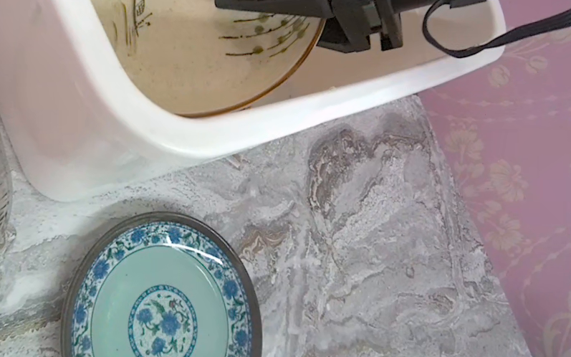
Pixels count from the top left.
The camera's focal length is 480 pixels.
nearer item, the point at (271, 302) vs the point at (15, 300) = The point at (15, 300).
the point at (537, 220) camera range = 66.0 cm.
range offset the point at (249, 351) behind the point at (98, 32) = 20.6 cm.
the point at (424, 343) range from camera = 51.8 cm.
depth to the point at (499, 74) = 63.6 cm.
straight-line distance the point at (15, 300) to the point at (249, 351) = 17.0 cm.
